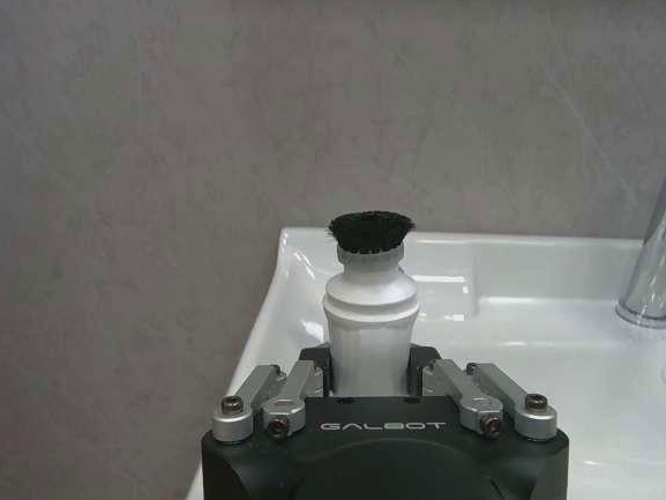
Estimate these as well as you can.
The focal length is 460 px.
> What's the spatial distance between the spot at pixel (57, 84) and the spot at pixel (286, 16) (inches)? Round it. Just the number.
10
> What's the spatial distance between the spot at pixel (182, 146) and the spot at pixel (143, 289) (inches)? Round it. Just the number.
7
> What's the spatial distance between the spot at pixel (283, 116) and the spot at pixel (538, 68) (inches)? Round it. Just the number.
11
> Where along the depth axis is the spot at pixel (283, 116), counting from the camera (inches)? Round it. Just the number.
19
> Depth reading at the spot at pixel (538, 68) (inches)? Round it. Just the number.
18
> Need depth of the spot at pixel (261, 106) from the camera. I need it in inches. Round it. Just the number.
19
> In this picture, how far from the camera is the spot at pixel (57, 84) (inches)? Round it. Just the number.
19
